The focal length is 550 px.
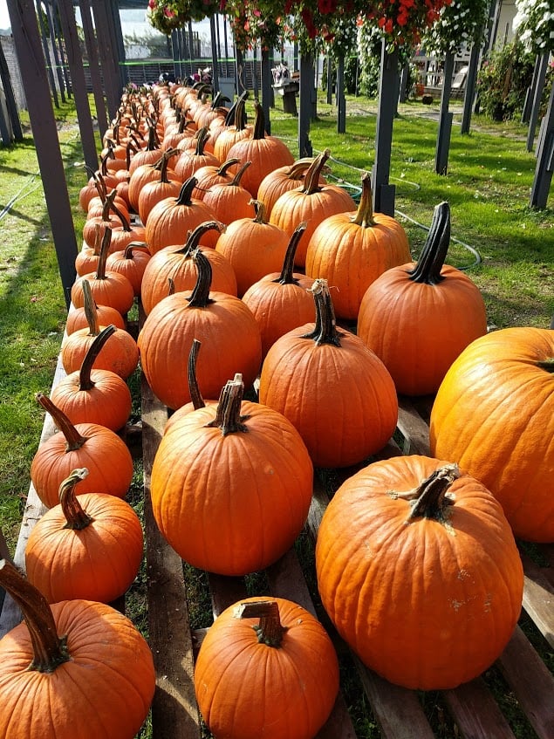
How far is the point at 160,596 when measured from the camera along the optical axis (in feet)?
5.84

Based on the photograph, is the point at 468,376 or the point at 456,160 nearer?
the point at 468,376

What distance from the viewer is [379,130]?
14.9 ft

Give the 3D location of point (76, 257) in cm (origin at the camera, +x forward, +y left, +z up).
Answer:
(464, 171, 95)

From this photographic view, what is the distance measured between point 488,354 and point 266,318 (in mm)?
1114

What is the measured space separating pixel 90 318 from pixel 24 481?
1029mm

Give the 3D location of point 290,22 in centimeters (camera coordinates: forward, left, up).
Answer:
(830, -20, 528)

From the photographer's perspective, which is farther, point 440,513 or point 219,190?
point 219,190

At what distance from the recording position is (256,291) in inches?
105

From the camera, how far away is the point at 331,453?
207cm

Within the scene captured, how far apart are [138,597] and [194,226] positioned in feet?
7.47

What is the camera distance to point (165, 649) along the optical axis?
1.62 m

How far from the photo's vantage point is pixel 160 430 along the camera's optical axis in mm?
2566

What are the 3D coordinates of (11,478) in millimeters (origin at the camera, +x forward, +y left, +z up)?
(3020, 1466, -603)

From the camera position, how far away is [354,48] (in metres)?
12.6

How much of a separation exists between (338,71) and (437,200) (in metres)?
5.72

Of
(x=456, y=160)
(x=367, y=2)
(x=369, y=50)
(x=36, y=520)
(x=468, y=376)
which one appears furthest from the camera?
(x=456, y=160)

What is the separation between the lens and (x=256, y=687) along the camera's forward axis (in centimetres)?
128

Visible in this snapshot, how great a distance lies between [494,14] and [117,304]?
1863cm

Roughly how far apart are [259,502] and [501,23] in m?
26.9

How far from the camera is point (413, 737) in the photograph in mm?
1362

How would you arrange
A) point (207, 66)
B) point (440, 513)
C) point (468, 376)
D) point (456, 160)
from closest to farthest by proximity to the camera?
point (440, 513)
point (468, 376)
point (456, 160)
point (207, 66)

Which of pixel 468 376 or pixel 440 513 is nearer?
pixel 440 513
